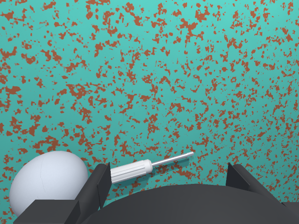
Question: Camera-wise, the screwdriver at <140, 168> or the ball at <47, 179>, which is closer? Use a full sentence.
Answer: Out of the screwdriver at <140, 168> and the ball at <47, 179>, closest to the camera is the ball.

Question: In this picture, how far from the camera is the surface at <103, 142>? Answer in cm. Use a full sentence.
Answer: From the viewpoint of this photo, the surface at <103, 142> is 18.4 cm away.

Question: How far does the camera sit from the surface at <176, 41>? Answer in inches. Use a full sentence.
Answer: The surface at <176, 41> appears at a camera distance of 7.1 in.

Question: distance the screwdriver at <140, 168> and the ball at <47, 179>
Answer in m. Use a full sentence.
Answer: The Euclidean distance from the screwdriver at <140, 168> to the ball at <47, 179> measures 0.098 m.

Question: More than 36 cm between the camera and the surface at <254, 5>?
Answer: No

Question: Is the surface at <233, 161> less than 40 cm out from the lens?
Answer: Yes

